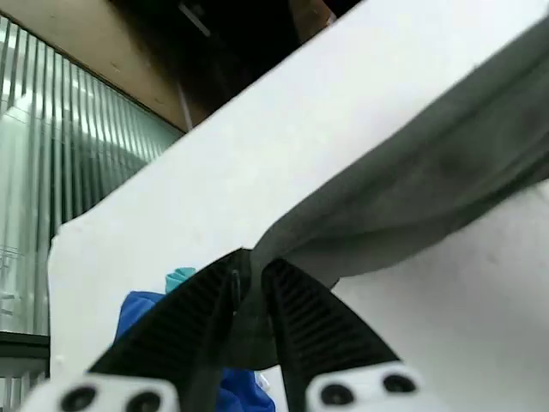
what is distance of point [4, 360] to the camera approximately 559 mm
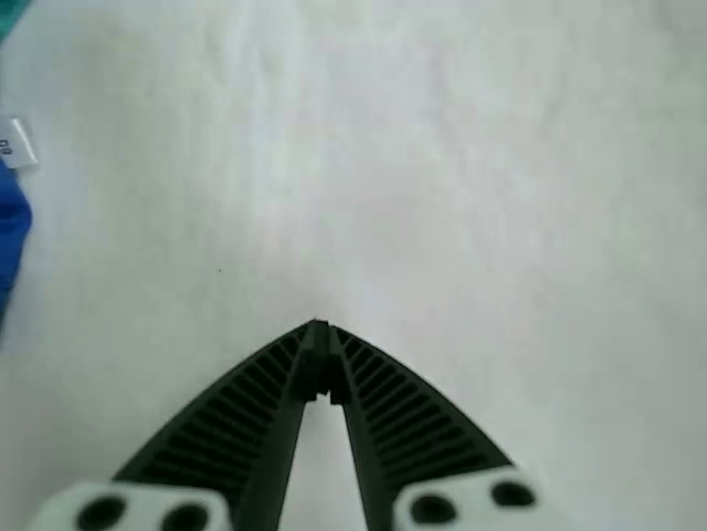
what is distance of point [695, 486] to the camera approximately 125 mm
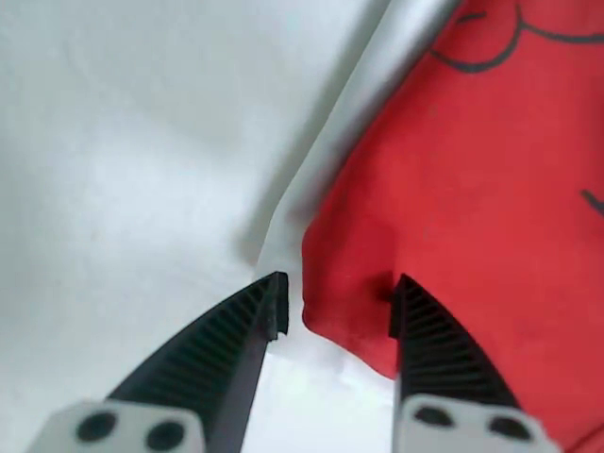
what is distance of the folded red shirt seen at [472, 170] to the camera approximately 135 mm
